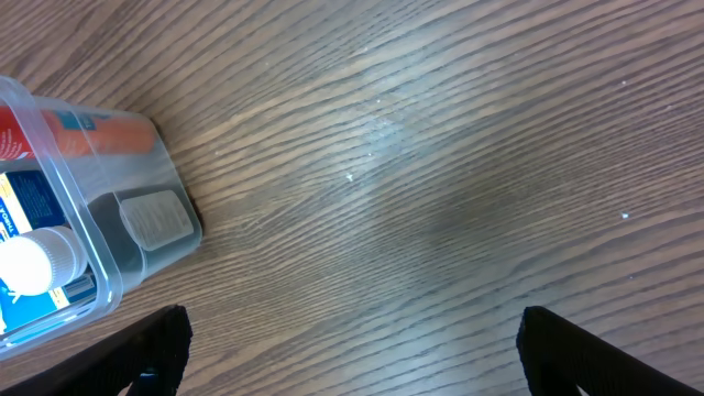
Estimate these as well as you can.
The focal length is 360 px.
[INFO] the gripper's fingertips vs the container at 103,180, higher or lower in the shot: lower
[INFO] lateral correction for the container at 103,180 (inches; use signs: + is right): -5.5
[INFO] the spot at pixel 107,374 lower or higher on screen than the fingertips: lower
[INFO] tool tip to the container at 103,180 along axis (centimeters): 11.4
